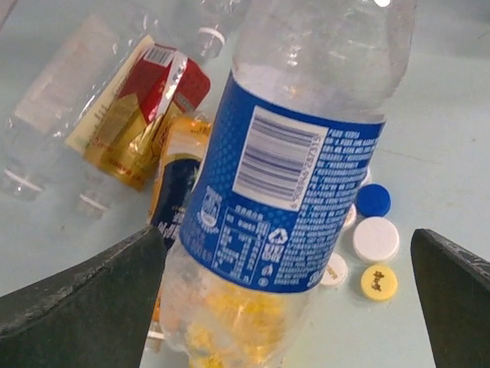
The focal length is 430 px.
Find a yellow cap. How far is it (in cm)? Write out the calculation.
Location: (377, 278)
Edge pixels: (361, 282), (397, 282)
Size in the image = 397 - 361 = 36 px
Actual size: about 2.9 cm
Distance from the camera = focal length * actual size / size in the image = 430 * 2.9 / 36 = 34.6 cm
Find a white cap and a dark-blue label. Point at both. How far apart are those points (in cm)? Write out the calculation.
White cap: pixel (374, 236), depth: about 36.8 cm
Dark-blue label: pixel (289, 157), depth: about 14.1 cm
Difference across the image: about 8.8 cm
Depth difference = 36.8 - 14.1 = 22.7 cm
Total distance = sqrt(difference across the image^2 + depth difference^2) = sqrt(8.8^2 + 22.7^2) = 24.3 cm
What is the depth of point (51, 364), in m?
0.082
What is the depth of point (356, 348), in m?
0.349
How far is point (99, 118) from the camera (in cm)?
42.8
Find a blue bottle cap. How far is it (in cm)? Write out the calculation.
Location: (374, 198)
Edge pixels: (373, 184), (373, 216)
Size in the image = 216 - 184 = 32 px
Actual size: about 2.9 cm
Distance from the camera = focal length * actual size / size in the image = 430 * 2.9 / 32 = 39.0 cm
